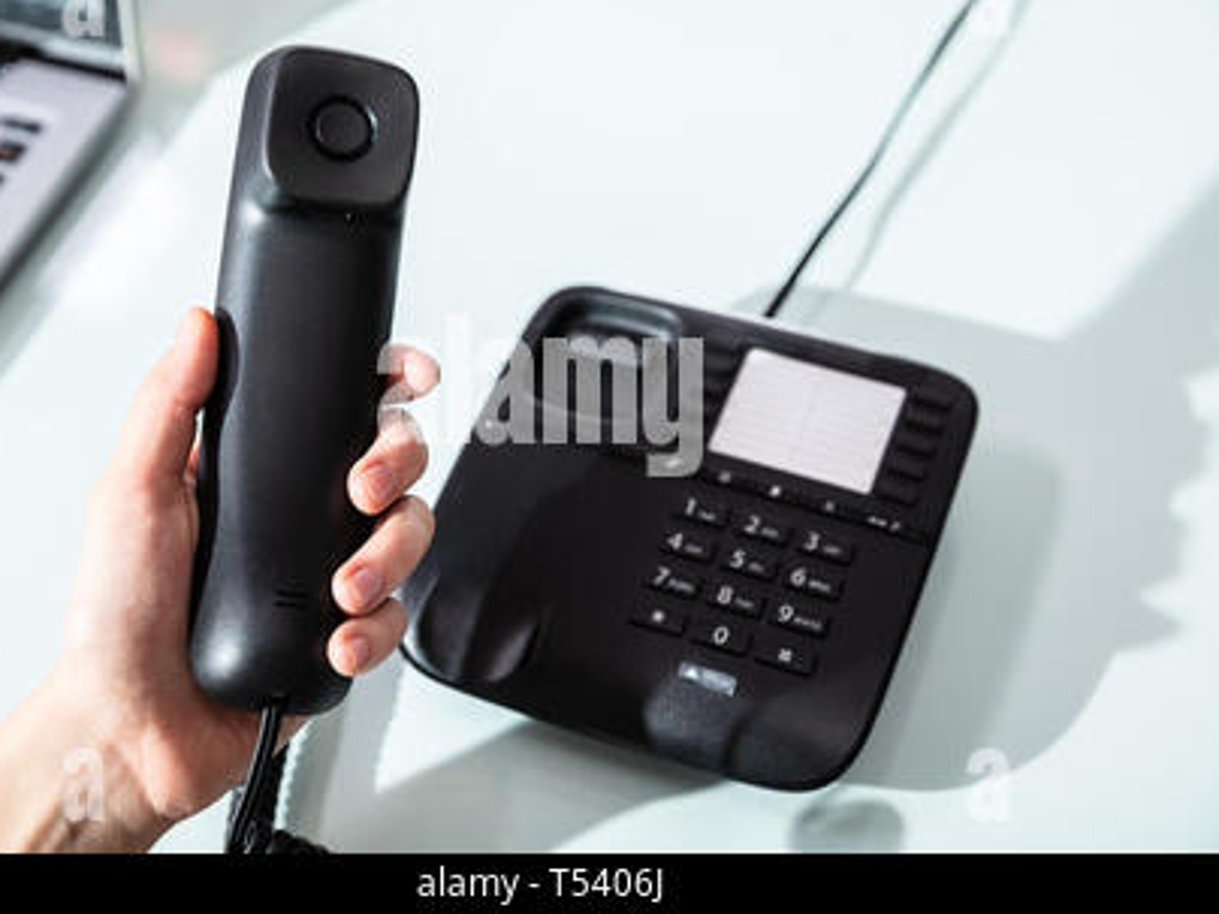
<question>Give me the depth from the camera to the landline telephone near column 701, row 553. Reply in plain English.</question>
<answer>It's roughly 0.762m from the lens.</answer>
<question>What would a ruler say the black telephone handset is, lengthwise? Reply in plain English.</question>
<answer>I'd say 0.199m.</answer>
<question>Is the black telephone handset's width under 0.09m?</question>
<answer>yes</answer>
